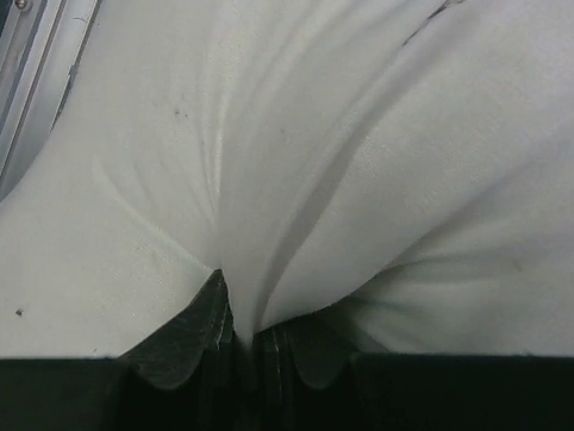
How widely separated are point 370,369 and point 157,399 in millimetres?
20

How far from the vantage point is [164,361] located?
0.075m

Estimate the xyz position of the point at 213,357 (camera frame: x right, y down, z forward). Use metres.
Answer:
(-0.012, 0.024, 0.078)

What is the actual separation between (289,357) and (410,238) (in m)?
0.041

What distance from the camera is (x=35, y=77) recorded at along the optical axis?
0.325 meters

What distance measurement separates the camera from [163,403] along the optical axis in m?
0.042

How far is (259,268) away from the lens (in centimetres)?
11.3

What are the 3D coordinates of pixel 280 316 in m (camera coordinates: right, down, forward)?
(-0.002, 0.022, 0.101)

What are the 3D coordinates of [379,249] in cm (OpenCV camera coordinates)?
(2.1, 0.8, 10.7)

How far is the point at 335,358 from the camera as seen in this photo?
0.258 feet

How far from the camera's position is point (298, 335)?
3.59 inches

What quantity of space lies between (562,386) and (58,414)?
34 millimetres

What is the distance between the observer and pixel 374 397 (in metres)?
0.032

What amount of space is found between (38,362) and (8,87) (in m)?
0.368

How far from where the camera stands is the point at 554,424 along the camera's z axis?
0.031 meters

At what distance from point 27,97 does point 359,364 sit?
363 mm

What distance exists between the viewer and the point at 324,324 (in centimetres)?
9.7
